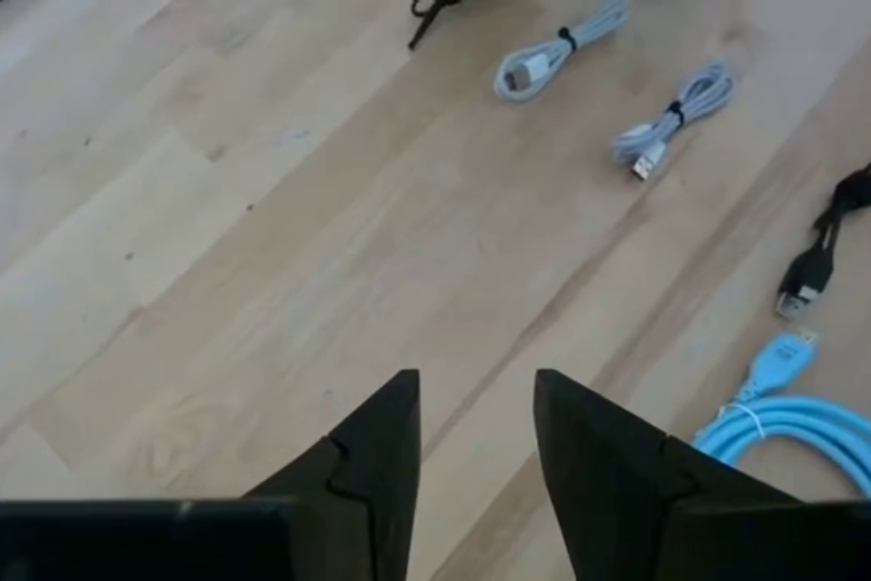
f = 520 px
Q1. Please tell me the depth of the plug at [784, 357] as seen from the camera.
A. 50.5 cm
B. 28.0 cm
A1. B.

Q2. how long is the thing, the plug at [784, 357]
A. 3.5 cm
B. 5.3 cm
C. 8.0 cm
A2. B.

